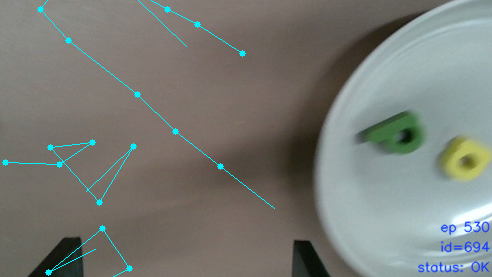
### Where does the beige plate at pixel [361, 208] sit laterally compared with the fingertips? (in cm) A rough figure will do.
right by 11

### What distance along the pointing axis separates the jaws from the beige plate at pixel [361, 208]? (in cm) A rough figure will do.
7

